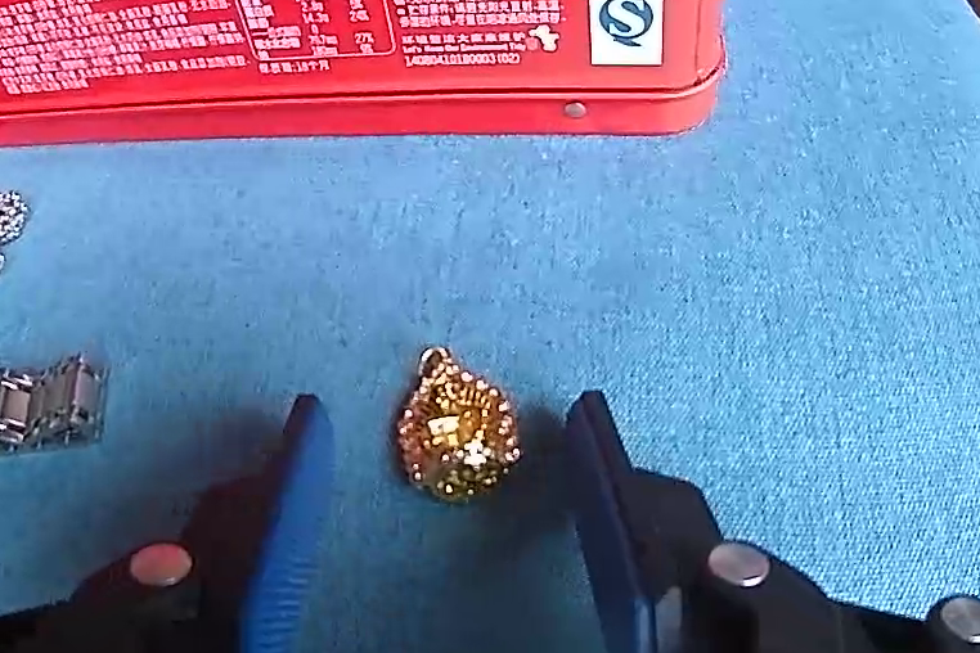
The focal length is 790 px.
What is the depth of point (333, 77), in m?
0.179
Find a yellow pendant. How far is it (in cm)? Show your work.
Position in the image: (458, 426)
Edges: (413, 484), (488, 382)
Span in the image = sqrt((488 - 413)^2 + (484 - 382)^2) = 127 px
Actual span ≈ 2.2 cm
Distance from the camera = focal length * actual span / span in the image = 790 * 2.2 / 127 = 13.7 cm
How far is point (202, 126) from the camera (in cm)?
19.7
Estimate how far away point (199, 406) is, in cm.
14.4
